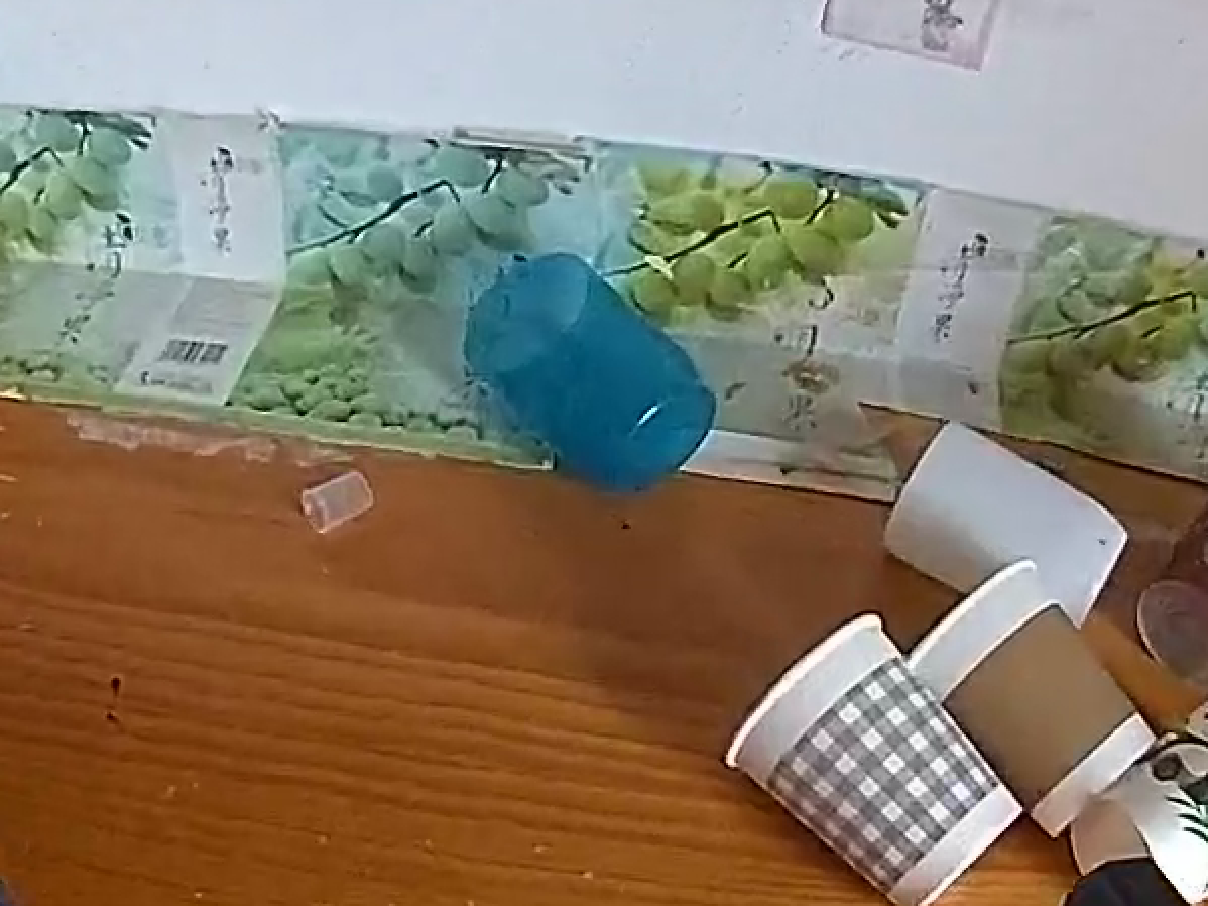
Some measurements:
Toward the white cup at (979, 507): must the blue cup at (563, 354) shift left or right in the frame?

right

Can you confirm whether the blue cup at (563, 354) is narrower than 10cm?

yes

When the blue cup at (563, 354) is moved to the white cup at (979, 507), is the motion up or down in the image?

down

